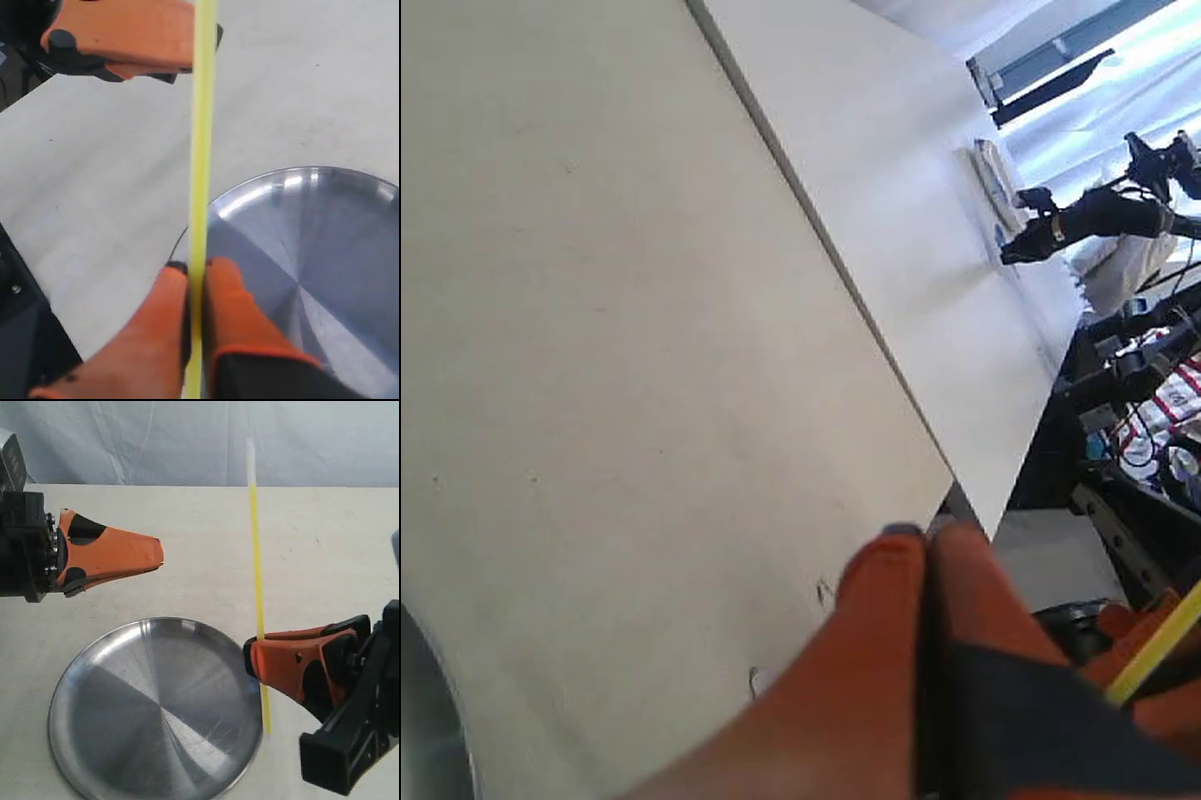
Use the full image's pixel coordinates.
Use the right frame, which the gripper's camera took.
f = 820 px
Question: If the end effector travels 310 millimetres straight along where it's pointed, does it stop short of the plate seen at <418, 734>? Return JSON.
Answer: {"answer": false}

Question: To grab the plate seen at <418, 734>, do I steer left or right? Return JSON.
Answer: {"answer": "left"}

